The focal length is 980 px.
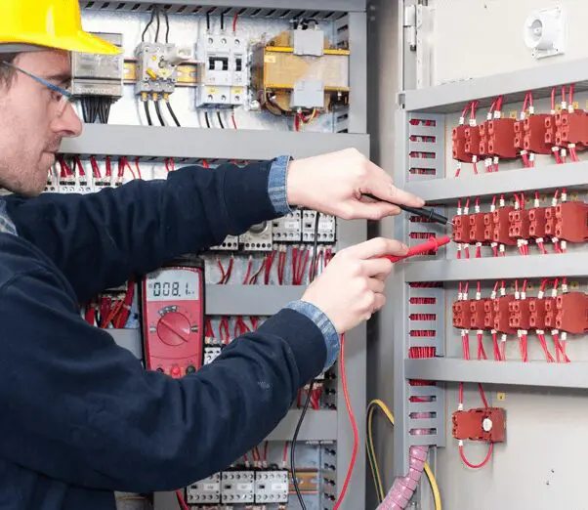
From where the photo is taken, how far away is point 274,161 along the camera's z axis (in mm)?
2055

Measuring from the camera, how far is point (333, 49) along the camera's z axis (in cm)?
242

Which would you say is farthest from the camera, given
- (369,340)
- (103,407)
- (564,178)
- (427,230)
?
(369,340)

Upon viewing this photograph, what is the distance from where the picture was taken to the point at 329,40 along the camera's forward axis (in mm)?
2527

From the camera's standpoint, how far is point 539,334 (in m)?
1.89

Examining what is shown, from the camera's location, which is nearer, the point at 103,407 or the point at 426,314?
the point at 103,407

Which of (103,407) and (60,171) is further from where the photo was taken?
(60,171)

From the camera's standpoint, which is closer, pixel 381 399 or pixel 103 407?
pixel 103 407

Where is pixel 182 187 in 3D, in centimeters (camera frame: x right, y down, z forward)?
(-24, -14, 208)

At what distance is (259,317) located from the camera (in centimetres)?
242

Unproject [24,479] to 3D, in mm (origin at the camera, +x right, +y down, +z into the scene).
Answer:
(-412, 343, 1500)

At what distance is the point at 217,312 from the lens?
2.29 meters

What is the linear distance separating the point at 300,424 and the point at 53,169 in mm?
831

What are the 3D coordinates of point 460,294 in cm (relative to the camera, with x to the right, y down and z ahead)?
(35, 8, 208)

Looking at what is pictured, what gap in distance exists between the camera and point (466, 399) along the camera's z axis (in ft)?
6.95

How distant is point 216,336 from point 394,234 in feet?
1.76

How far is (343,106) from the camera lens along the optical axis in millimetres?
2490

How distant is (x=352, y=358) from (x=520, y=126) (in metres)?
0.74

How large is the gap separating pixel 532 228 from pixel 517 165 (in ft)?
0.62

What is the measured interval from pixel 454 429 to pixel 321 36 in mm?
994

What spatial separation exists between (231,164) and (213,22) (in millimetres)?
553

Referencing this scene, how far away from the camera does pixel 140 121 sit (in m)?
2.45

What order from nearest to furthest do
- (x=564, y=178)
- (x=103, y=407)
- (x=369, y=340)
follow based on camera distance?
(x=103, y=407), (x=564, y=178), (x=369, y=340)
